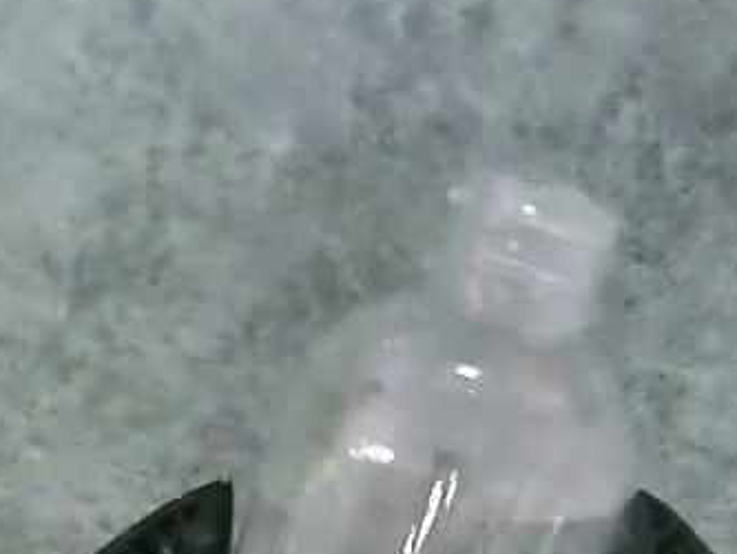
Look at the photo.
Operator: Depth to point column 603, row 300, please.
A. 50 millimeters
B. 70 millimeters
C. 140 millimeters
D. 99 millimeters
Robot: C
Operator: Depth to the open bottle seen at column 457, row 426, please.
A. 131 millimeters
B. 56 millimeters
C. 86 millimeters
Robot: A
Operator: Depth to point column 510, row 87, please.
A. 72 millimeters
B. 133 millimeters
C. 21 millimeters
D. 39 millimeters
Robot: B
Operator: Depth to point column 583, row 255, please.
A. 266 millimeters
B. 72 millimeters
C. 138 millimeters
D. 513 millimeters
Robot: C
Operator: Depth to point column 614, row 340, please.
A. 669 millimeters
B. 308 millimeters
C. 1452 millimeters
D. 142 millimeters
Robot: D
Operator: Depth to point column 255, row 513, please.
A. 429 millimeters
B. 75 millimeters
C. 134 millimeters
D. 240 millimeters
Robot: C
